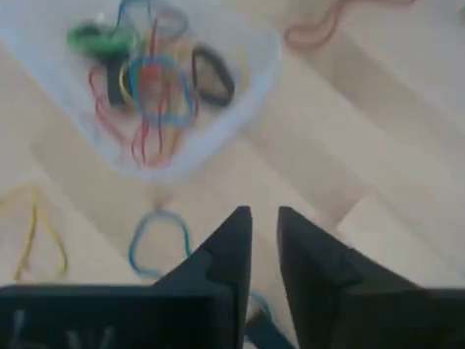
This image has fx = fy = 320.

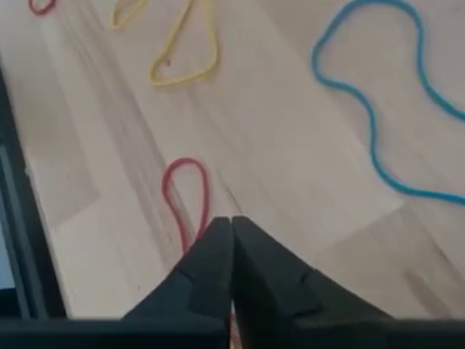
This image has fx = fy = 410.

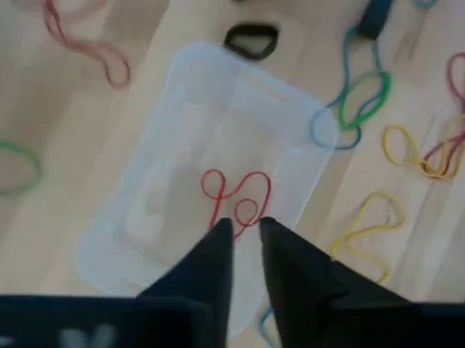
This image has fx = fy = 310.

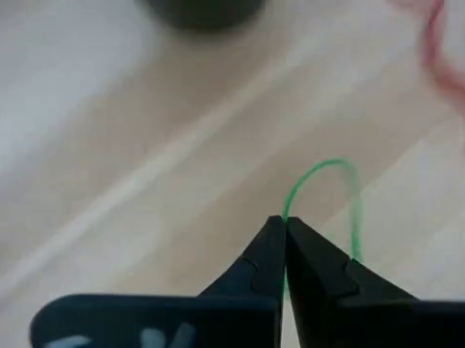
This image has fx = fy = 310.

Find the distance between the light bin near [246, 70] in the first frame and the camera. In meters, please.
0.293 m.
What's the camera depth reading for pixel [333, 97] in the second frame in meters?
0.207 m.
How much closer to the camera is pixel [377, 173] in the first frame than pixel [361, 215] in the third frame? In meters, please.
0.070 m.
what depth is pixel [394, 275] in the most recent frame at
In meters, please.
0.173 m.
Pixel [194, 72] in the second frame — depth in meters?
0.239 m.
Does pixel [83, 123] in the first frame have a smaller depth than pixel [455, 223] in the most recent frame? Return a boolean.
False
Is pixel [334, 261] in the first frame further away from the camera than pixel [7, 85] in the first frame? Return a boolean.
False
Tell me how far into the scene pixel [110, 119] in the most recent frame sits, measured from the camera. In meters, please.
0.178 m.
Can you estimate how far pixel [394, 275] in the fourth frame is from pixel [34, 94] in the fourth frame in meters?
0.227 m.
